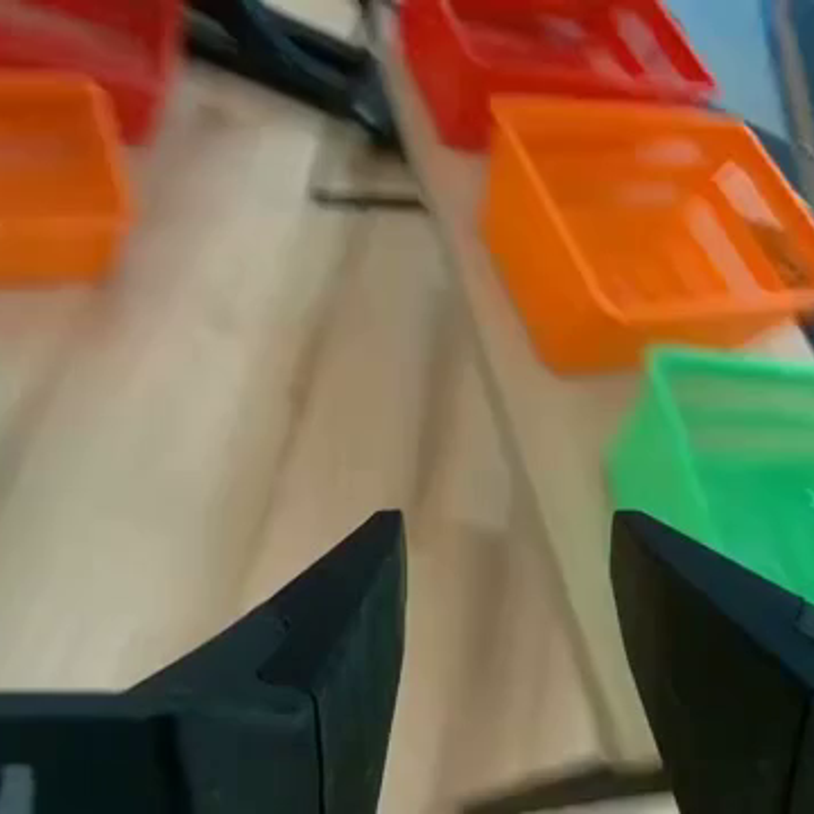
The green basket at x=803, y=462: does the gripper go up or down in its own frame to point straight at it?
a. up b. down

b.

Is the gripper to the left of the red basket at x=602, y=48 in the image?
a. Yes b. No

a.

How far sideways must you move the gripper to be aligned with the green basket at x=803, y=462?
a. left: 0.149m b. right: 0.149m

b.

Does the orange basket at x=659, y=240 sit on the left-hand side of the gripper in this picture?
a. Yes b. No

b.

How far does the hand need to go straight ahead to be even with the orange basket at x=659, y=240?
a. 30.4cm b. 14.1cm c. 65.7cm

a.

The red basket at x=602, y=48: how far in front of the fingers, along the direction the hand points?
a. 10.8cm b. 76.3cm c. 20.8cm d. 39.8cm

d.

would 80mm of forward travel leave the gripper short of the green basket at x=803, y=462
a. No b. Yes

b.

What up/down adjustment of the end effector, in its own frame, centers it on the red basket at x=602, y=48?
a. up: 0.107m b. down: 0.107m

a.

